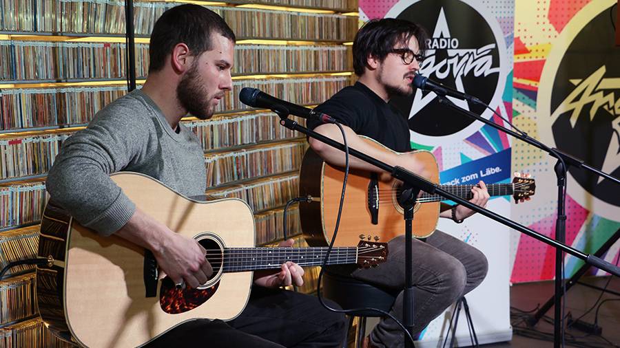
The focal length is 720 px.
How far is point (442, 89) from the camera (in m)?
2.717
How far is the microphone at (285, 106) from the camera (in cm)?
208.0
